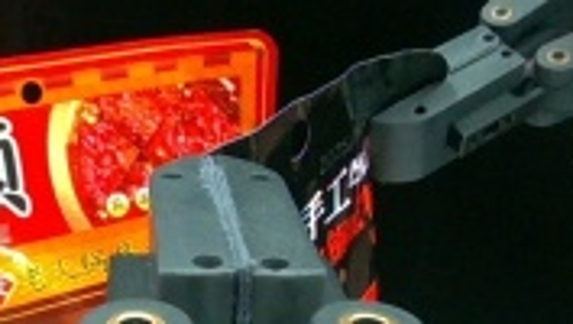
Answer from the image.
Query: Does the point at (254, 8) appear deeper in the image than the point at (40, 66)?
a) No b) Yes
Result: b
Query: Distance of the point at (448, 102) from the lens?
a) 15.3 inches b) 32.2 inches c) 7.3 inches d) 67.8 inches
Result: c
Query: Quick sanity check: the point at (364, 89) more than 3.1 inches out from the camera?
a) No b) Yes
Result: b
Query: For this image, determine the depth of the point at (435, 163).
a) 1.9 inches b) 3.8 inches c) 7.5 inches d) 14.9 inches
Result: c
